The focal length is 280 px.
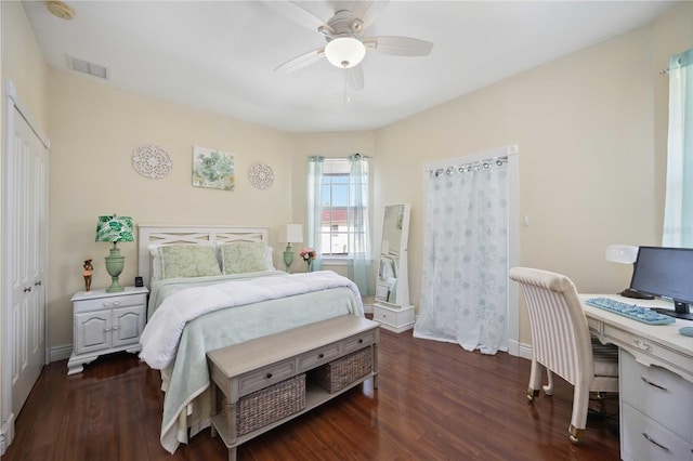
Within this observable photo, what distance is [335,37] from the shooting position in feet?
6.29

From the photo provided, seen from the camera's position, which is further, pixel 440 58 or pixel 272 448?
pixel 440 58

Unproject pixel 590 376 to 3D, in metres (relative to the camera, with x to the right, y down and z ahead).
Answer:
(1.45, 0.86, 1.66)

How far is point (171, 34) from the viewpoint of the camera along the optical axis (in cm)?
221

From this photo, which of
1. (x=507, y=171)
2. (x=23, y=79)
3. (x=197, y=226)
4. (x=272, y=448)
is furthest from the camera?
(x=197, y=226)

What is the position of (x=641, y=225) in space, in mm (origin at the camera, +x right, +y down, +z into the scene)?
(2291, -38, 2168)

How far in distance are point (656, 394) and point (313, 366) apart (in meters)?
1.82

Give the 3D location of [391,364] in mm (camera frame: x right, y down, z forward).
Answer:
(435, 1295, 2703)

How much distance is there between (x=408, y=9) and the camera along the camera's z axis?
1942 mm

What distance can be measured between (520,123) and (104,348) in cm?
460

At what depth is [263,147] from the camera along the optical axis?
166 inches

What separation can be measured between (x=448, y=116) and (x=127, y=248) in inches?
160

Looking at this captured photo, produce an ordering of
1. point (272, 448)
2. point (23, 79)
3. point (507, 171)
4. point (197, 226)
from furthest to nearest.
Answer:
1. point (197, 226)
2. point (507, 171)
3. point (23, 79)
4. point (272, 448)

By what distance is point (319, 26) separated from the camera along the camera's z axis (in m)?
1.77

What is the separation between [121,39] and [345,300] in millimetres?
2875

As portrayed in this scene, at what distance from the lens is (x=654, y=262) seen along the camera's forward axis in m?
1.78

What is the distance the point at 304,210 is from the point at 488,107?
2828 millimetres

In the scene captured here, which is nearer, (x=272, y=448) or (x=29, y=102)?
(x=272, y=448)

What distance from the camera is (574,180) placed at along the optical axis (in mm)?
2510

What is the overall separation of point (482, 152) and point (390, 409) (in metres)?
2.70

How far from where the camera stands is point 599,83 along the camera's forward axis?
2.36 metres

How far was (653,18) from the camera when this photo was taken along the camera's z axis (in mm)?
2080

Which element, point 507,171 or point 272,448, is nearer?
point 272,448
